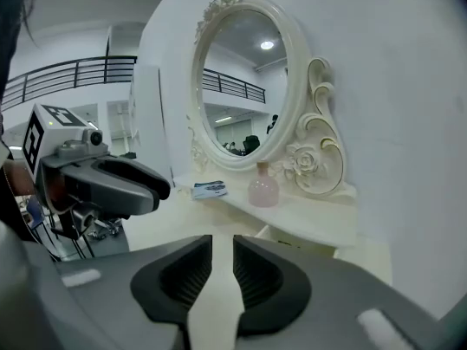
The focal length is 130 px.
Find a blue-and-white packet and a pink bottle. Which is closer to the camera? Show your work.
Blue-and-white packet: pixel (209, 189), depth: about 44.5 cm
Pink bottle: pixel (263, 186), depth: about 29.5 cm
Depths: 29.5 < 44.5
Closer: pink bottle
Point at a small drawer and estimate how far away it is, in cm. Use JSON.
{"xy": [292, 241], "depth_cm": 20.7}
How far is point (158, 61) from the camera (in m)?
1.054
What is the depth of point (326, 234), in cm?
17.5
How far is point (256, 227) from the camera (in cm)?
35.6
